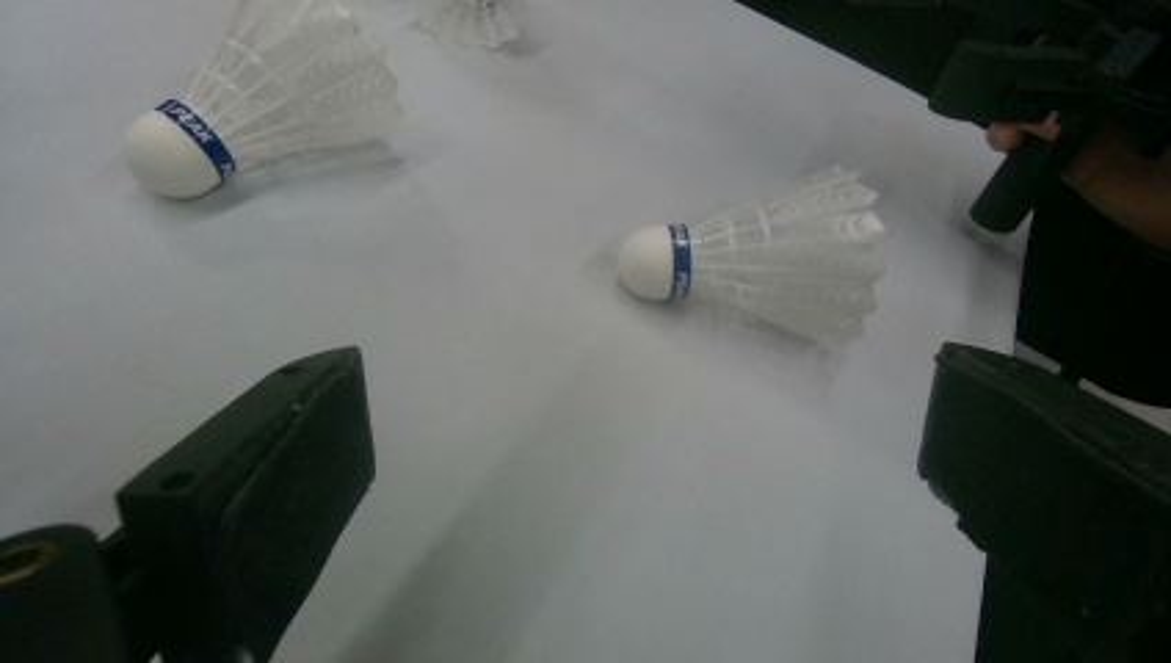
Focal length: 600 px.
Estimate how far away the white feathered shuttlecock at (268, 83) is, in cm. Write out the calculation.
Real size ≈ 7.7 cm
Opposite edges: (131, 125), (385, 48)
Size in pixels = √((385 - 131)² + (125 - 48)²) = 265 px
Distance = focal length × real size / size in pixels = 600 × 7.7 / 265 = 17.4 cm
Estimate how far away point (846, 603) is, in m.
0.161
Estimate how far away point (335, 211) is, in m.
0.203
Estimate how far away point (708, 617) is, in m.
0.148
